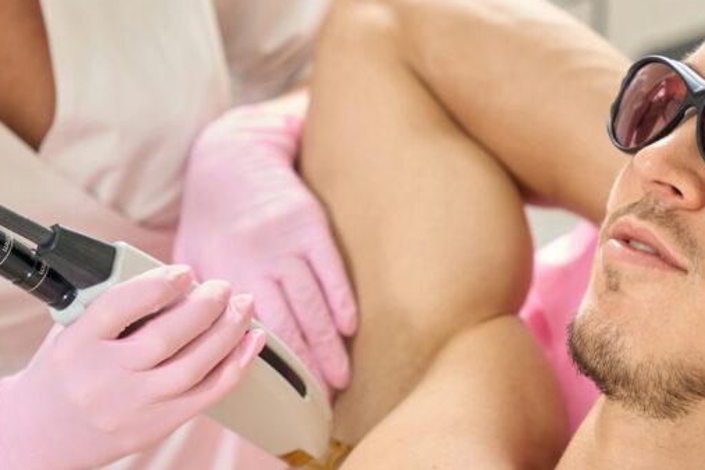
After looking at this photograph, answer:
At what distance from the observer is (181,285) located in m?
1.23

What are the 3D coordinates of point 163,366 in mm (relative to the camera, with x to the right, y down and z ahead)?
(-143, 99, 1250)

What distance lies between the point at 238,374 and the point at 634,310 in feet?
1.01

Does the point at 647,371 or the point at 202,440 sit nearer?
the point at 647,371

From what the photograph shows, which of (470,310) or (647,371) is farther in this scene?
(470,310)

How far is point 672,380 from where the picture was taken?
122cm

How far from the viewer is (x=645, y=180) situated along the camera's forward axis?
126 centimetres

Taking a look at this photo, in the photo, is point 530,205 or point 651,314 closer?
point 651,314

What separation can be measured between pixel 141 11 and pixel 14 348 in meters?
0.36

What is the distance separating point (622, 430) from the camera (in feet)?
4.14

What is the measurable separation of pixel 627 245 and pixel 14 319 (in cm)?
64

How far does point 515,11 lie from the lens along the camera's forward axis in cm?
162

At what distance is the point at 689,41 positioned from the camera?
2.56 metres

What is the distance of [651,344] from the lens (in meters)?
1.22

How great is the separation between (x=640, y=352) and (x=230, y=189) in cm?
50

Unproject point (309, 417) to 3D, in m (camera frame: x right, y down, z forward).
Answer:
(-0.04, 0.16, 1.40)

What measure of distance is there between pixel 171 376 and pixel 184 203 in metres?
0.43

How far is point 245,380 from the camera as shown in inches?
52.1

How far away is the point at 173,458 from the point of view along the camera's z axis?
5.57ft

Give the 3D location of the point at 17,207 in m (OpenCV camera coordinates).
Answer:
(-0.32, -0.03, 1.57)

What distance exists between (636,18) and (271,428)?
1.29 meters
